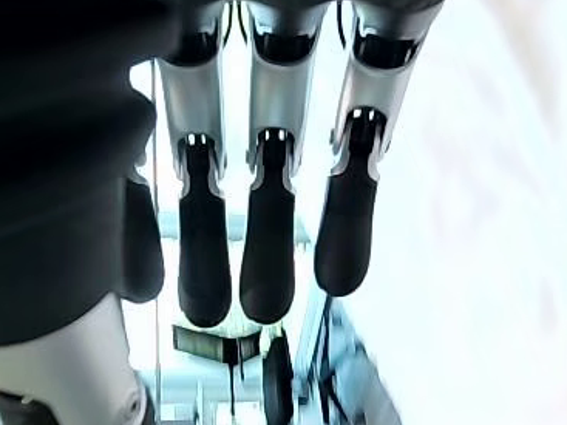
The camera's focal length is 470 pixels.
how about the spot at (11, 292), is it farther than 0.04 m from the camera Yes.
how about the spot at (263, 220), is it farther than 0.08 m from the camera Yes.
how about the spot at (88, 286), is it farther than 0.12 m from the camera No.
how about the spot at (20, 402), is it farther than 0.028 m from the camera Yes.
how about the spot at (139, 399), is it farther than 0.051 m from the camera Yes.
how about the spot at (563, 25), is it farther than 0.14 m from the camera Yes.
